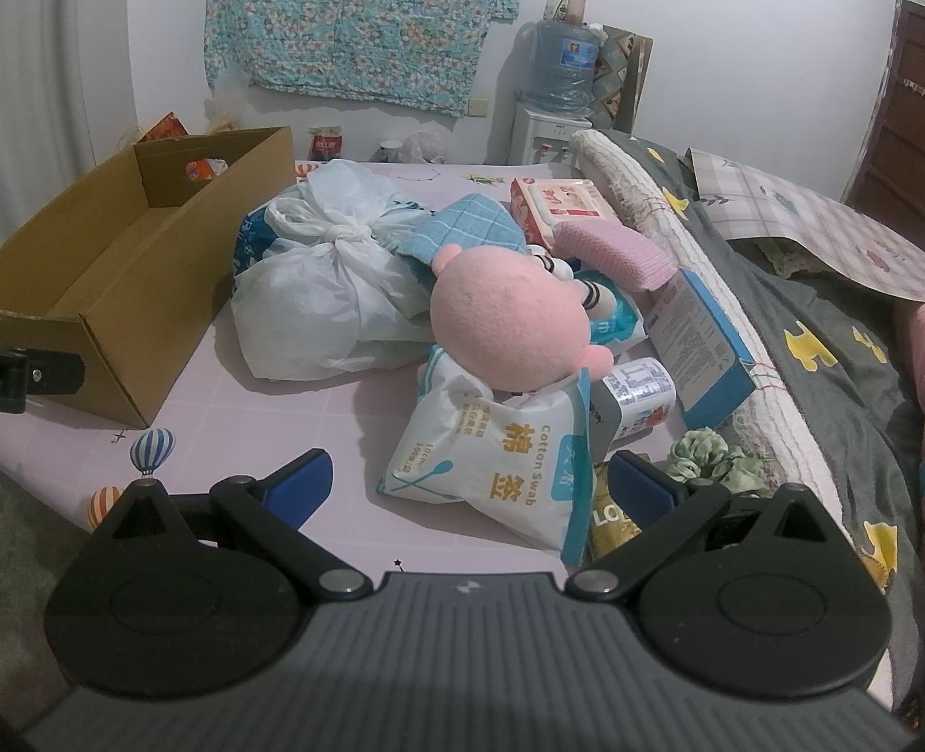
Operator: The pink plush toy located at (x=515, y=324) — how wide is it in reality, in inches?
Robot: 3.8 inches
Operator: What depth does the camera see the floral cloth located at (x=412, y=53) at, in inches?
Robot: 57.8 inches
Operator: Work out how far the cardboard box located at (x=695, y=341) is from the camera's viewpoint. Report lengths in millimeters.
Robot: 317 millimeters
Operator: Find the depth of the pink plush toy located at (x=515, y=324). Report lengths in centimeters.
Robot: 24.0 centimeters
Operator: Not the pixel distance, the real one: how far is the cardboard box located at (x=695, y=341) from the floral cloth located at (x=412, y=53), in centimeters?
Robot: 173.4 centimeters
